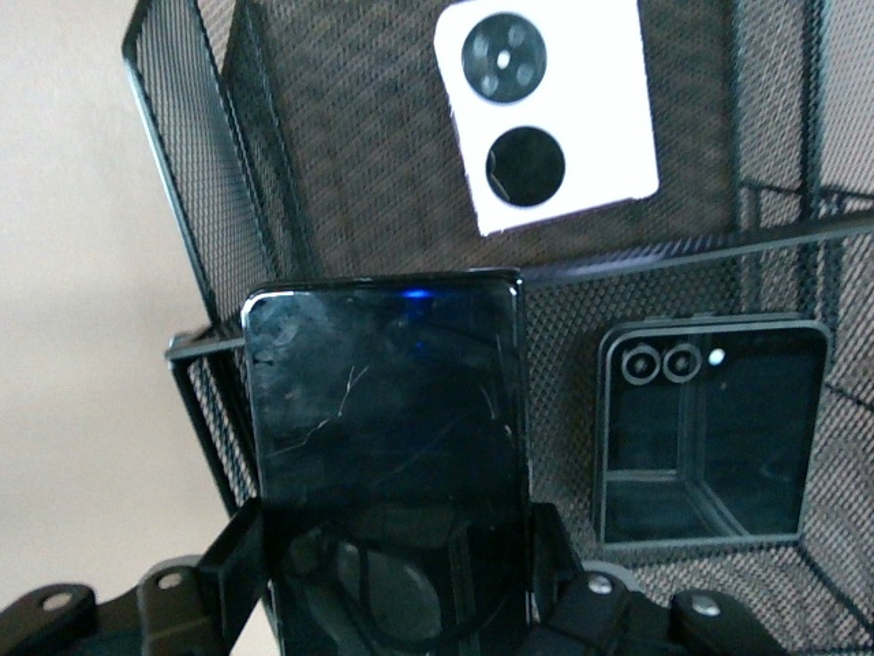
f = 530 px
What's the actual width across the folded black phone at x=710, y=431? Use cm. 7.4 cm.
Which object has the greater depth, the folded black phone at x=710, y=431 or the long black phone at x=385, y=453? The folded black phone.
